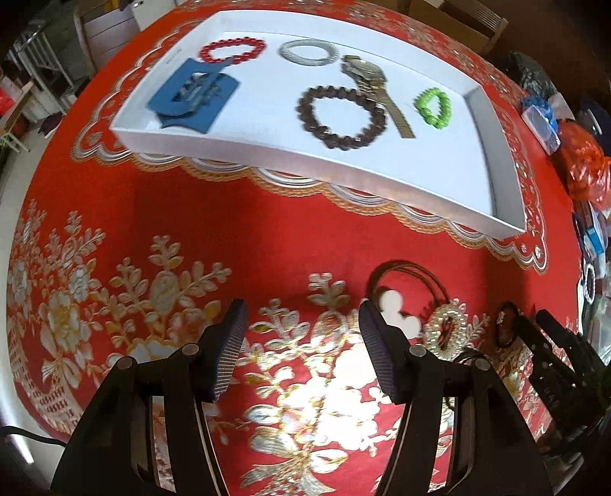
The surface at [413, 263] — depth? 14.7 cm
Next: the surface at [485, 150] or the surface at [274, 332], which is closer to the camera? the surface at [274, 332]
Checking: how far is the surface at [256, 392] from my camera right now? 11.9 cm
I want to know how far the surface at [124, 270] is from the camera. 12.3 cm
